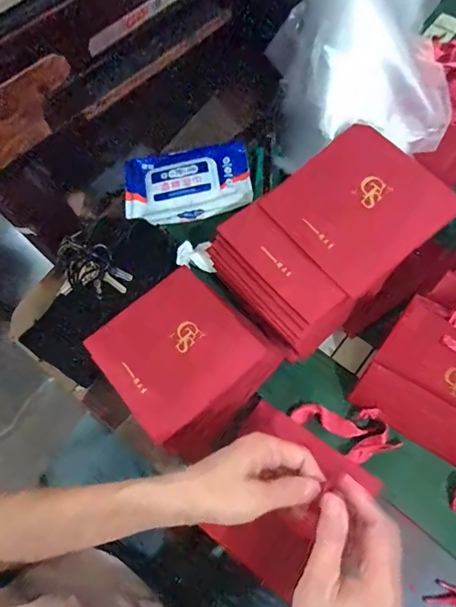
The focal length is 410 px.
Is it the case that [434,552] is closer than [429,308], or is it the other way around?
[429,308]

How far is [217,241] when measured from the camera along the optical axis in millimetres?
416

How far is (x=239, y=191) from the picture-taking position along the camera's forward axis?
1.711 ft

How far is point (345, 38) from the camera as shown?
399 millimetres

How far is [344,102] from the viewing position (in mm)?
424

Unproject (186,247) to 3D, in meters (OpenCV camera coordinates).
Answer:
(-0.048, -0.065, 0.473)

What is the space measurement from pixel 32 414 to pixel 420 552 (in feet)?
2.71

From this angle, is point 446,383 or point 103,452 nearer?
point 446,383

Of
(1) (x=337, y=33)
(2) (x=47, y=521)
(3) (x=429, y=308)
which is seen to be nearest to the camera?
(2) (x=47, y=521)

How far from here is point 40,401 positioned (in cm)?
94.9

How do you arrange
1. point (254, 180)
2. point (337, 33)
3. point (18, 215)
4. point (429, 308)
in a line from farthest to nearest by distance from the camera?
point (254, 180), point (18, 215), point (337, 33), point (429, 308)

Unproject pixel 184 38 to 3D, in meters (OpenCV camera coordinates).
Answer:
(-0.046, -0.281, 0.432)

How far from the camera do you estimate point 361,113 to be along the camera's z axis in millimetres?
426

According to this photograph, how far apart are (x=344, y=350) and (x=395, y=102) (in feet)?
0.87

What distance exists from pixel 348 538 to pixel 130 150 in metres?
0.46

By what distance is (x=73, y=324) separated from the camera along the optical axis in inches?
18.55

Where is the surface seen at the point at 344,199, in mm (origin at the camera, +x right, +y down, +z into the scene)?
(115, -103, 404)

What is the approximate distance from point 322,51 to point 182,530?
0.55 metres

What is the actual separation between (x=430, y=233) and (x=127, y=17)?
33.7 cm

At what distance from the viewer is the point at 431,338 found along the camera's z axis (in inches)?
14.07

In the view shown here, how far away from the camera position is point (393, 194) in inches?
15.45

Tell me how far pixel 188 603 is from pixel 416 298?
1.341ft

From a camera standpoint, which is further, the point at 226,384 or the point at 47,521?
the point at 226,384
